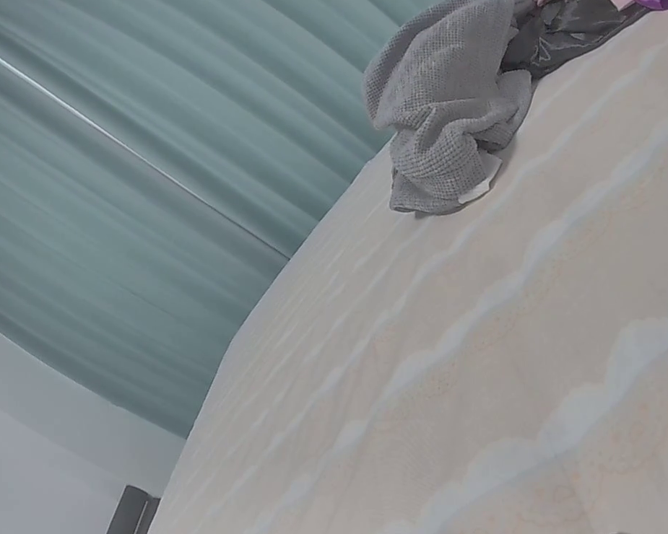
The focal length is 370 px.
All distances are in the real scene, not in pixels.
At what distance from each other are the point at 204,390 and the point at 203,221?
1062 millimetres

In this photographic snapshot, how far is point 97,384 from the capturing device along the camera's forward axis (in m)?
2.257

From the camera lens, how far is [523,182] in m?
0.205

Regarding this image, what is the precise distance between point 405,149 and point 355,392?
17.1cm

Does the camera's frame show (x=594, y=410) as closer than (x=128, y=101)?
Yes

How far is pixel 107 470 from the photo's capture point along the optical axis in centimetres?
195.5

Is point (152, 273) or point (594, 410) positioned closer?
point (594, 410)

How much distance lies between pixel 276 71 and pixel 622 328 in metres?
1.556

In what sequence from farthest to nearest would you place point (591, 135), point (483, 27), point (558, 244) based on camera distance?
point (483, 27) > point (591, 135) > point (558, 244)

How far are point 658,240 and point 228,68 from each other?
1608 mm

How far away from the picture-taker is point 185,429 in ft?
7.836

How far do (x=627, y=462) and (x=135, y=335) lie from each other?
2342 mm

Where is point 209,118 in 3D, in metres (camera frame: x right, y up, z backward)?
(-0.500, 0.595, -1.511)

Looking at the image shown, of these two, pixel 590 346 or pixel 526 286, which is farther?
pixel 526 286

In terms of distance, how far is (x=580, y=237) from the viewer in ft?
0.428

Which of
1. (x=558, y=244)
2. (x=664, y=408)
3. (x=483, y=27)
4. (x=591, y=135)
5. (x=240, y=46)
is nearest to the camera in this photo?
(x=664, y=408)

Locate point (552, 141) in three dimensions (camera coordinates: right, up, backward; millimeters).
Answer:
(128, 84, -207)

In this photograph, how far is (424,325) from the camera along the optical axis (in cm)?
19.5

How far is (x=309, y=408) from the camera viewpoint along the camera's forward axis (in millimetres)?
271

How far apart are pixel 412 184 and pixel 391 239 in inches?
3.12

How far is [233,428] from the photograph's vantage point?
1.586ft

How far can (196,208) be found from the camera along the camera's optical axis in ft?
5.542

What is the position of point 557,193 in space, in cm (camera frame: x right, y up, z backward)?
(10.7, 4.2, -16.7)
